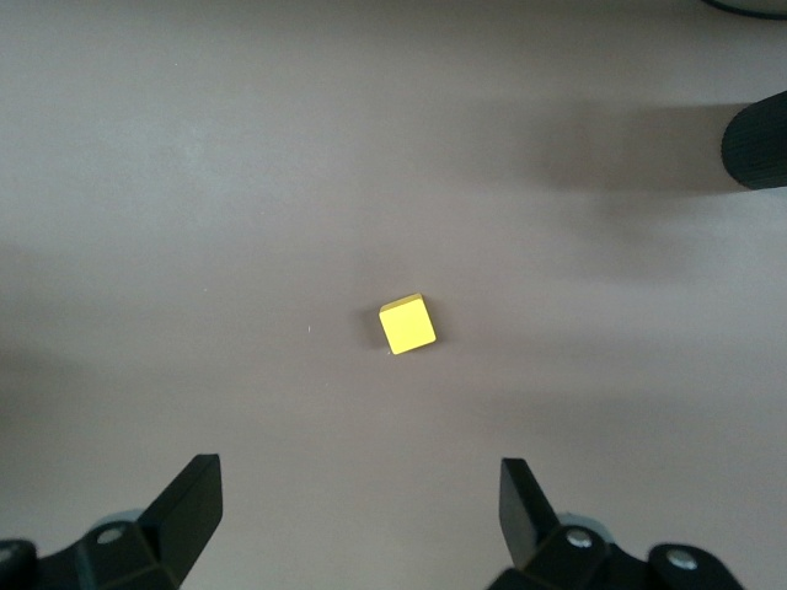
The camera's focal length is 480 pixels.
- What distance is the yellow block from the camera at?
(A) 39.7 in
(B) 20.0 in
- B
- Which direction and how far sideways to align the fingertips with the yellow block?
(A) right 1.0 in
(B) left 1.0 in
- A
